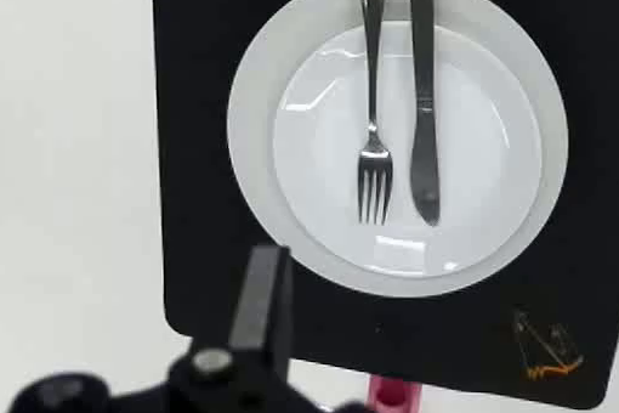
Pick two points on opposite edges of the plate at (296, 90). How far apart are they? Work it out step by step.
True span ≈ 24.1 cm
Opposite edges: (227, 134), (566, 134)
Span in pixels = 566 − 227 = 339 px
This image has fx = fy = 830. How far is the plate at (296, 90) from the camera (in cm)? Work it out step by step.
Distance = focal length × true span ÷ span in pixels = 830 × 24.1 ÷ 339 = 59.0 cm
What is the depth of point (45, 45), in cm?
64.5
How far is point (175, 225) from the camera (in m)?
0.685
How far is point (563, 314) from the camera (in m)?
0.636
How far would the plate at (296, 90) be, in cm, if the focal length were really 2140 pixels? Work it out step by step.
Distance = focal length × true span ÷ span in pixels = 2140 × 24.1 ÷ 339 = 152.1 cm
